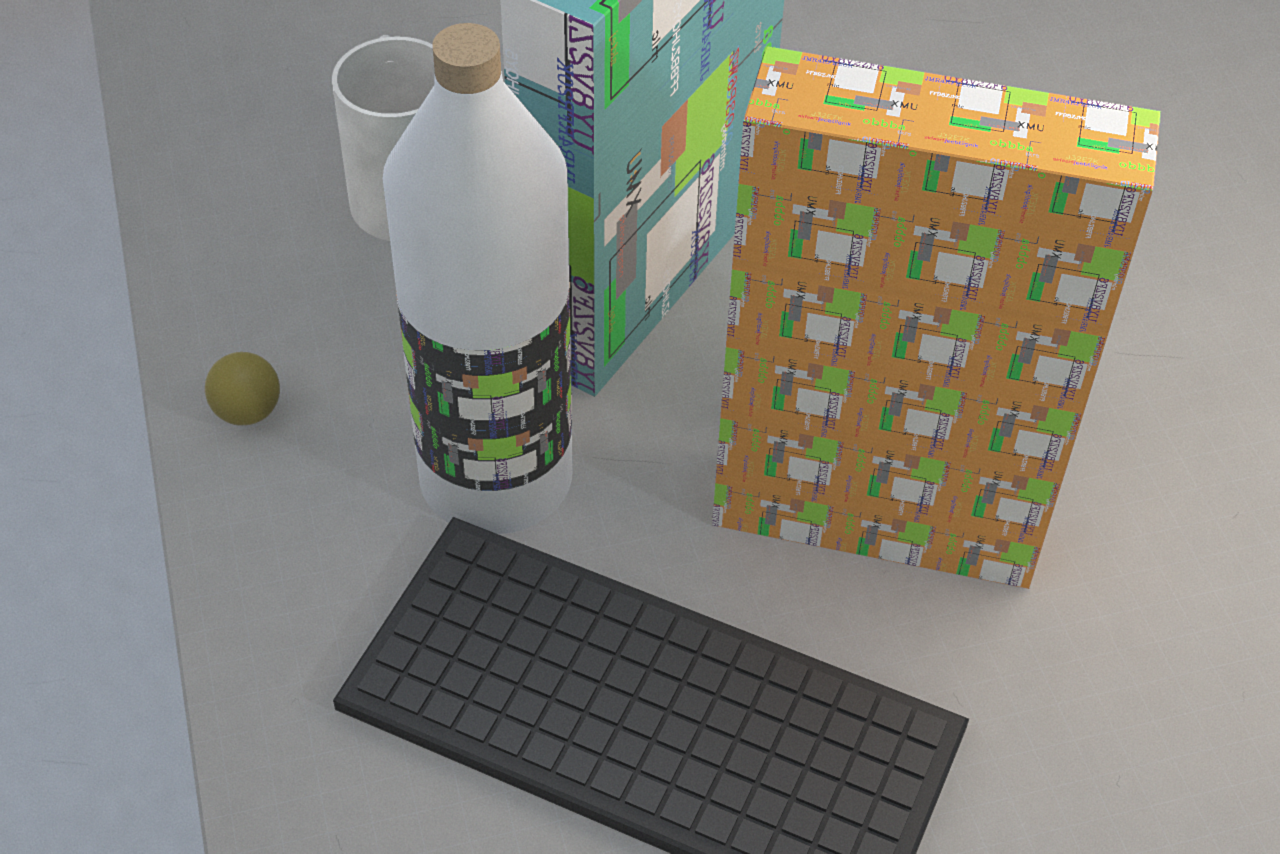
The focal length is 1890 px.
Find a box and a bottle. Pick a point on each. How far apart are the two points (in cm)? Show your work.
Box: pixel (919, 308), depth ≈ 89.4 cm
Bottle: pixel (483, 292), depth ≈ 90.6 cm
Difference in the image plane ≈ 20.7 cm
Depth difference = 90.6 - 89.4 = 1.2 cm
Straight-line distance = sqrt(difference in the image plane^2 + depth difference^2) = sqrt(20.7^2 + 1.2^2) = 20.7 cm
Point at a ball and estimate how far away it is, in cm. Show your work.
Pixel: (242, 388)
Edges: (205, 389), (279, 389)
Span in pixels = 279 - 205 = 74 px
Real span ≈ 4.1 cm
Distance = focal length * real span / span in pixels = 1890 * 4.1 / 74 = 104.7 cm
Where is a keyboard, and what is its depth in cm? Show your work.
Pixel: (646, 710)
Edges: (388, 617), (926, 827)
Span in pixels = sqrt((926 - 388)^2 + (827 - 617)^2) = 578 px
Real span ≈ 30.0 cm
Distance = focal length * real span / span in pixels = 1890 * 30.0 / 578 = 98.1 cm
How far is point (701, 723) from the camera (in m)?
0.968
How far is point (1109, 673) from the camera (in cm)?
100.7
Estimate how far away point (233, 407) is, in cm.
107.6
